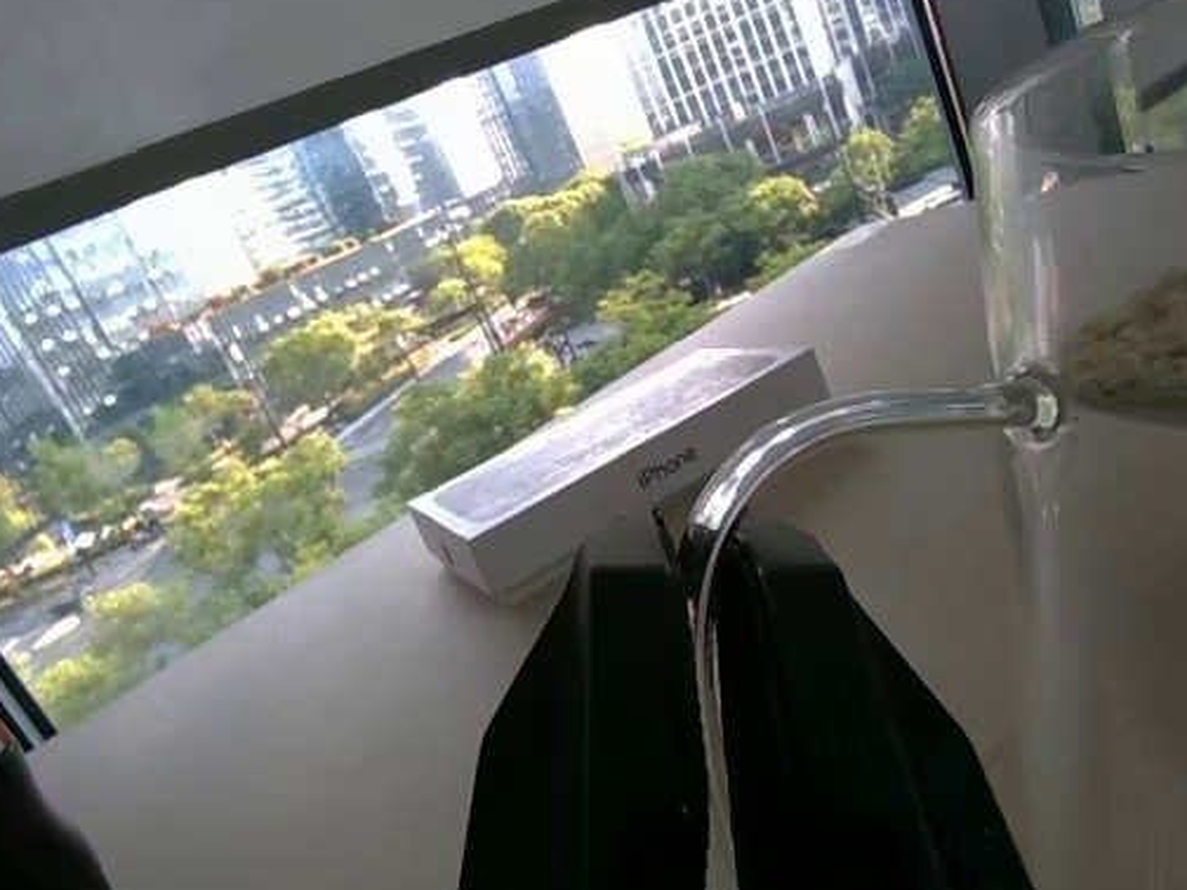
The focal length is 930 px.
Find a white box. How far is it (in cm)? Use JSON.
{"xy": [512, 519], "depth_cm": 36.4}
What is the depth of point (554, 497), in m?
0.369
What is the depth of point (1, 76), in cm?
44.5
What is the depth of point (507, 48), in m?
0.571
